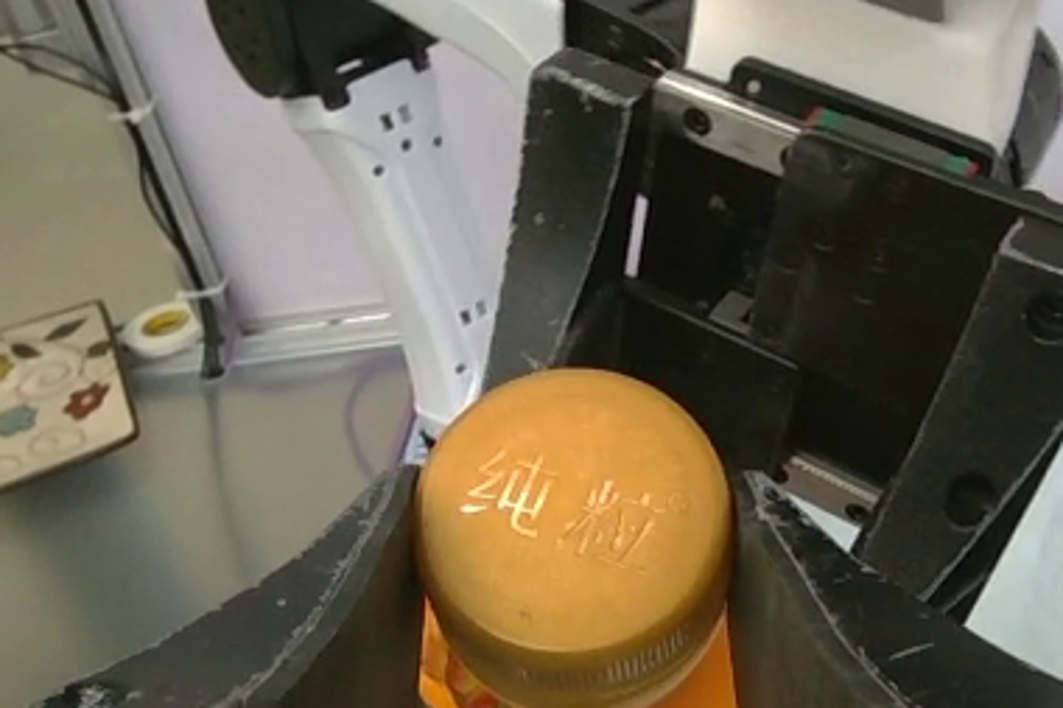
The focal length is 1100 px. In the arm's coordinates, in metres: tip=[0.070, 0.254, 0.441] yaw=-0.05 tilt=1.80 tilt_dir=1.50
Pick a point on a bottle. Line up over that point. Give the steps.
Bottle: pixel (572, 505)
Where the gripper would land: (579, 488)
Gap right in the image ≈ 0.001 m
Gap up in the image ≈ -0.017 m
Image right, in the arm's axes = (cos(yaw), sin(yaw)) = (cos(-0.05), sin(-0.05)) = (0.999, -0.050)
Image up, in the arm's axes = (-sin(yaw), cos(yaw)) = (0.050, 0.999)
Move = gap right * image right + gap up * image up = 0.001 * (0.999, -0.050) + (-0.017) * (0.050, 0.999) = (0.000, -0.017) m
Goal = tip + move = (0.070, 0.254) + (0.000, -0.017) = (0.070, 0.237) m
Length of the move = sqrt(0.000^2 + (-0.017)^2) = 0.017 m
Lined up before moving (within 0.02 m)? 0.017 < 0.02, so yes
